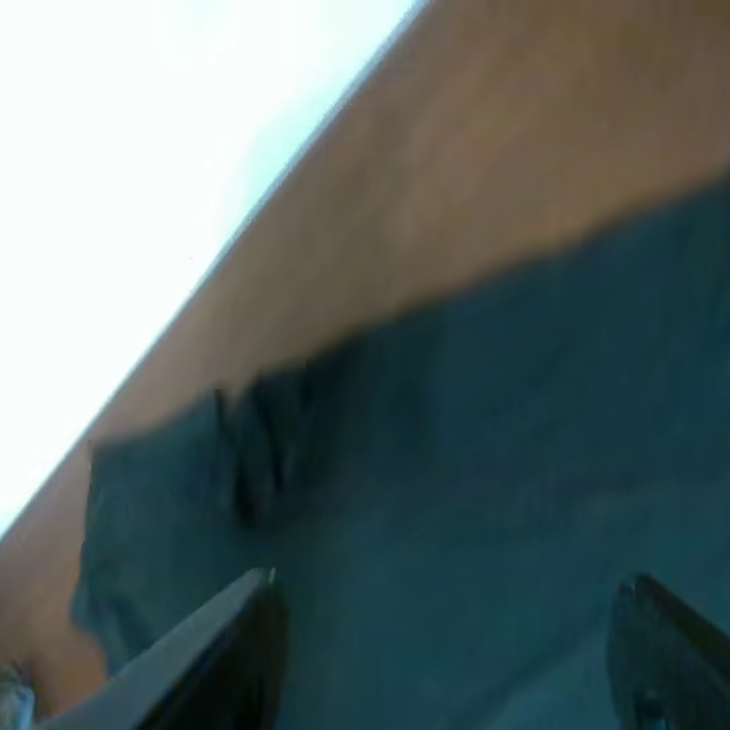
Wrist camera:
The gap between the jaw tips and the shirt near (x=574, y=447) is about 316 millimeters.
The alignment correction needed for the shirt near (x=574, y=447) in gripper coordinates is 76 millimeters right and 142 millimeters down.
